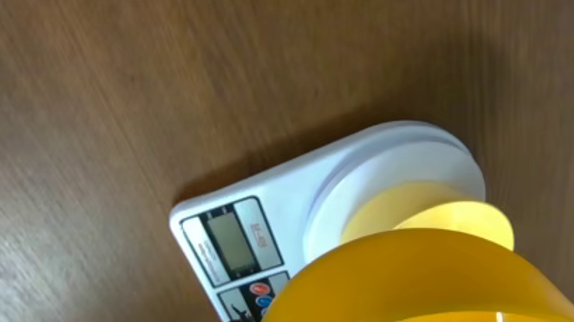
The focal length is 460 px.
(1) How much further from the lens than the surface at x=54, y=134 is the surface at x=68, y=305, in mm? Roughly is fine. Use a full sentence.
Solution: The depth gap between the surface at x=54, y=134 and the farther surface at x=68, y=305 is 56 mm.
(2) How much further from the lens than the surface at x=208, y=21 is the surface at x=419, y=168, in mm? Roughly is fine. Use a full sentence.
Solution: The depth gap between the surface at x=208, y=21 and the farther surface at x=419, y=168 is 48 mm.
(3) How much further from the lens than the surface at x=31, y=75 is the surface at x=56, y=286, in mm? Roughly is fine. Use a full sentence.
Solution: The depth gap between the surface at x=31, y=75 and the farther surface at x=56, y=286 is 63 mm.
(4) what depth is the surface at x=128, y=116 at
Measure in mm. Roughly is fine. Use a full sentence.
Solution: The camera is separated from the surface at x=128, y=116 by 273 mm.
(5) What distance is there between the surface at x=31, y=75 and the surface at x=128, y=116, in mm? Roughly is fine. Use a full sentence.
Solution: A straight line from the surface at x=31, y=75 to the surface at x=128, y=116 would be 56 mm long.
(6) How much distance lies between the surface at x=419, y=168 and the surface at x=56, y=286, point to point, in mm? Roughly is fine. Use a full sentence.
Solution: In the real scene, the surface at x=419, y=168 and the surface at x=56, y=286 are separated by 264 mm, point to point.
